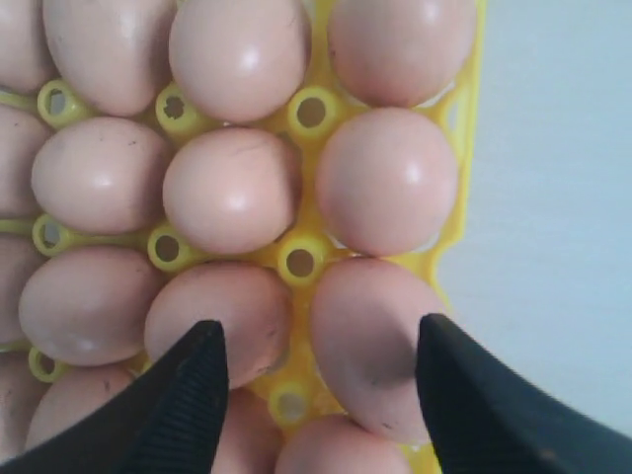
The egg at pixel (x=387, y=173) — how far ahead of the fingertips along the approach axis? 2.8 centimetres
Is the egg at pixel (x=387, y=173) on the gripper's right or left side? Right
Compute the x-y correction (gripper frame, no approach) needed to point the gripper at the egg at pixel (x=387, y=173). Right by 1.9 centimetres, up by 3.9 centimetres
